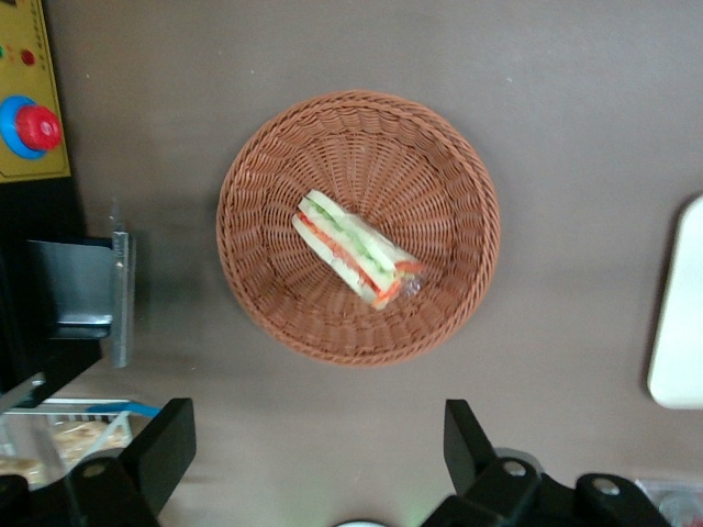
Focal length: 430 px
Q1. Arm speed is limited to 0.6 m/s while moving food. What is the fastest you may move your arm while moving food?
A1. You may move your arm at up to 0.6 m/s.

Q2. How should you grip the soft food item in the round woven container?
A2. Close your fingers gently around its sides so that you don't squash it.

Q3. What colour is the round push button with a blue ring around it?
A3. Red

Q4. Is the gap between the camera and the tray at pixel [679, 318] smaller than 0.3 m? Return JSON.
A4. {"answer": false}

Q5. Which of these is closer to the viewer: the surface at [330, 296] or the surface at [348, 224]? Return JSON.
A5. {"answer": "surface at [348, 224]"}

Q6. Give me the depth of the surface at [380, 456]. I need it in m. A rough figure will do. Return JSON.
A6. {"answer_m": 0.59}

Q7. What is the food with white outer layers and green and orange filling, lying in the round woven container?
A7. Sandwich

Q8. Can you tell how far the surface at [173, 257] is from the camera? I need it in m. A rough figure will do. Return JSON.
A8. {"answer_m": 0.52}

